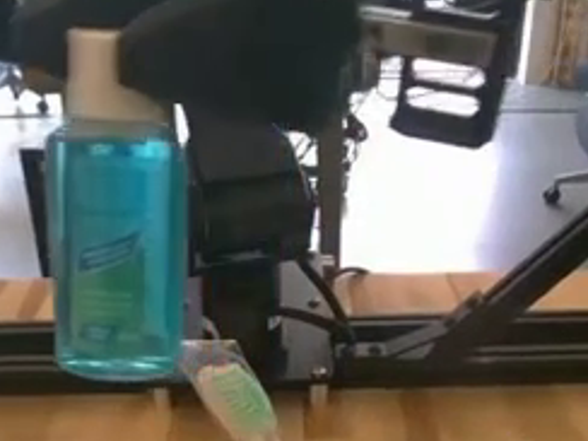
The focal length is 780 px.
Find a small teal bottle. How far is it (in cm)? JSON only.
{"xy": [119, 249], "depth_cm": 19.6}
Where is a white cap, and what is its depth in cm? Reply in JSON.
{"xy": [97, 100], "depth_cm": 18.3}
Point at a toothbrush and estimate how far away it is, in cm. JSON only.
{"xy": [225, 384], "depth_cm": 24.4}
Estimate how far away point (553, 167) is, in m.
3.430
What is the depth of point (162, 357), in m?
0.209
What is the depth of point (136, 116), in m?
0.188
